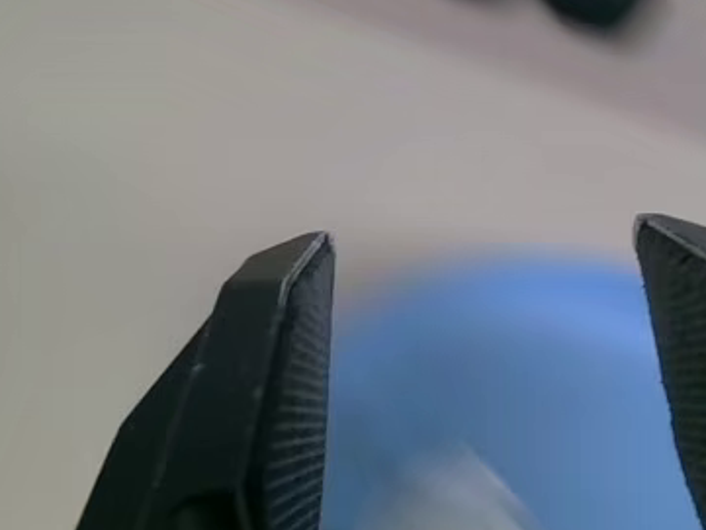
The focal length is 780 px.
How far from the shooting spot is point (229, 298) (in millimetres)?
77

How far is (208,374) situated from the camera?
6.9 cm

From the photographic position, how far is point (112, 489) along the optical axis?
0.211 feet

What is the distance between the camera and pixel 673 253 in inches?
3.42

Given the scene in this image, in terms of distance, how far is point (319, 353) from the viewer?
0.087 meters

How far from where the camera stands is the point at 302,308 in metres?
0.080

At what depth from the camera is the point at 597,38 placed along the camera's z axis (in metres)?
0.432
